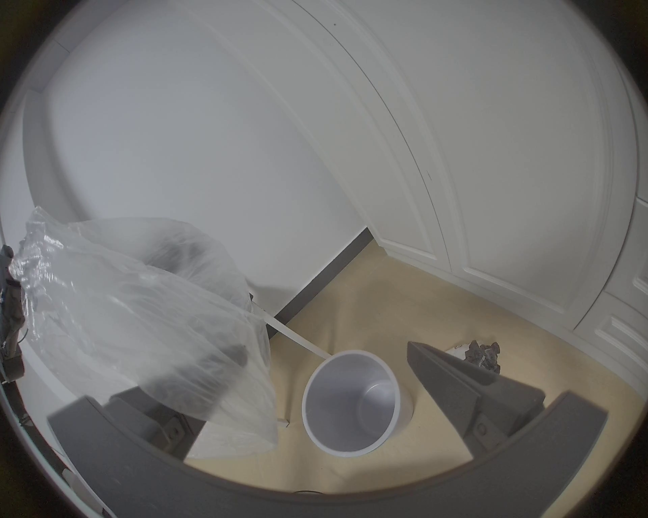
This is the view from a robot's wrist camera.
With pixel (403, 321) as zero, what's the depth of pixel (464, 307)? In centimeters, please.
-12.2 centimeters, approximately.

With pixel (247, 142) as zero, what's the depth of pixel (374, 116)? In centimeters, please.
-36.8 centimeters, approximately.

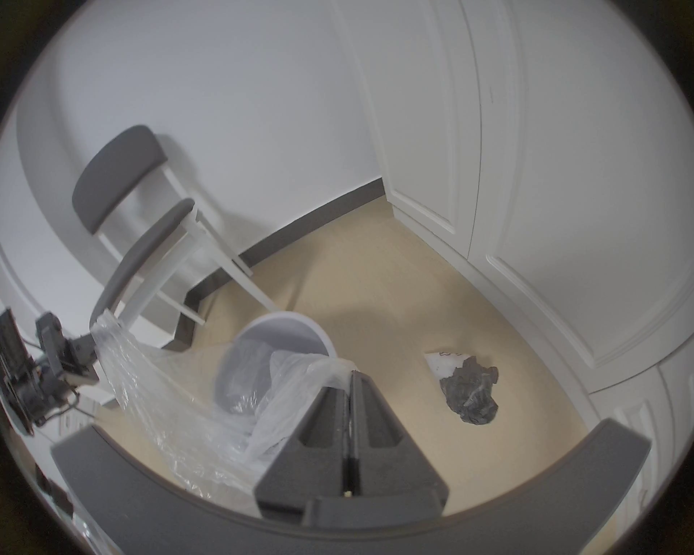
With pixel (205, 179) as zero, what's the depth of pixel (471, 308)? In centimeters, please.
-13.5 centimeters, approximately.

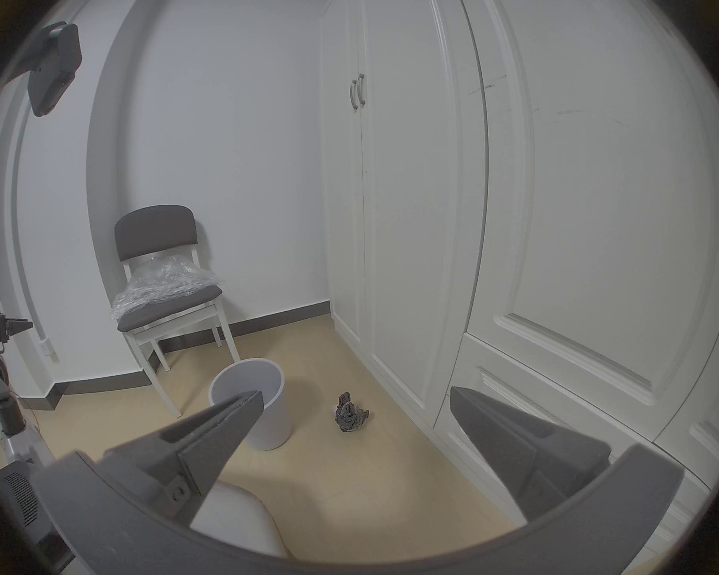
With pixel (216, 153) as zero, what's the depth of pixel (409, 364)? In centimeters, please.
-19.0 centimeters, approximately.

